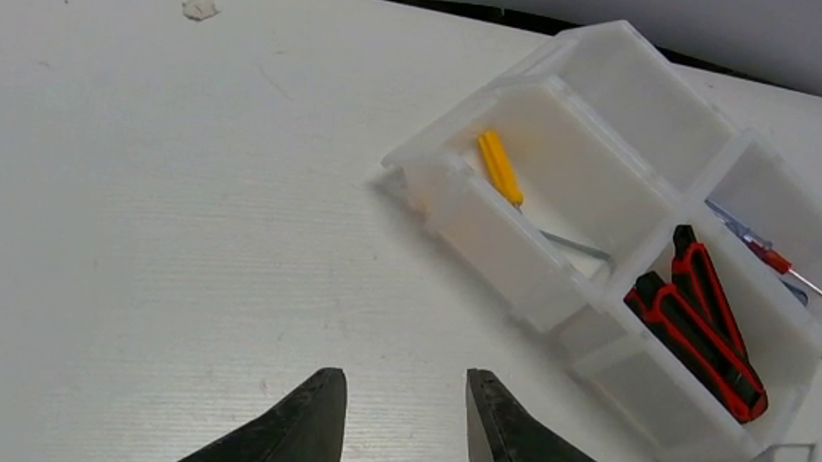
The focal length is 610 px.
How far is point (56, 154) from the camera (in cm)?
39.1
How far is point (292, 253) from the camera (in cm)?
41.5
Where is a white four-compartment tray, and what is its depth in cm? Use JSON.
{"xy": [618, 149], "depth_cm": 43.8}
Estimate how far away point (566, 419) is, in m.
0.429
